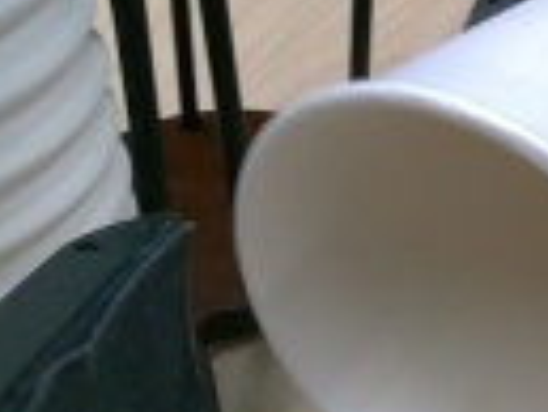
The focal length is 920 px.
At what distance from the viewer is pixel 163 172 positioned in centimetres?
20.6

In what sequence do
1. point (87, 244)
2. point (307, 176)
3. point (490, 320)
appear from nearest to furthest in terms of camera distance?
point (87, 244), point (307, 176), point (490, 320)

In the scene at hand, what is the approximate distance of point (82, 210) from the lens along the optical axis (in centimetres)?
17.5

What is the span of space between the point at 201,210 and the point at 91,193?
121 millimetres

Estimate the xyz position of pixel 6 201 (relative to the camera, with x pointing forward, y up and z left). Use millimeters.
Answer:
(157, 1, 41)

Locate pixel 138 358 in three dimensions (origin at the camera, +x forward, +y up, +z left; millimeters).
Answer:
(84, -13, 11)

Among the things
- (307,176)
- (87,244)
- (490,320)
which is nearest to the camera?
(87,244)

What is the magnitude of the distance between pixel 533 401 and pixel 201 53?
27.2 centimetres

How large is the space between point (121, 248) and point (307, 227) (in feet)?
0.233

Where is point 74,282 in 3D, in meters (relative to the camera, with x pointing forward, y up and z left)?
(0.084, -0.007, 0.017)

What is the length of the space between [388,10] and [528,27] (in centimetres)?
30.2

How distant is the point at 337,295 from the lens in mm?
167

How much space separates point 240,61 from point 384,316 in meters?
0.248

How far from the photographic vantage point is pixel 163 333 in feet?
0.292

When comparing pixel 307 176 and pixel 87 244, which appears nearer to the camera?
pixel 87 244

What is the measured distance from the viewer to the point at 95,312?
0.079m

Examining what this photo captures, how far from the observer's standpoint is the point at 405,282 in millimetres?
173

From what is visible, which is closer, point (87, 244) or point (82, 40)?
point (87, 244)

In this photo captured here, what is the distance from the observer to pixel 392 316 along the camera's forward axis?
6.77 inches

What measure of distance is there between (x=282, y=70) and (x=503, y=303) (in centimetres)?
23.6

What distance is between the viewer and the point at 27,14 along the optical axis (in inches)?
5.95

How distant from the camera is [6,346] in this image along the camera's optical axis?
0.245 feet
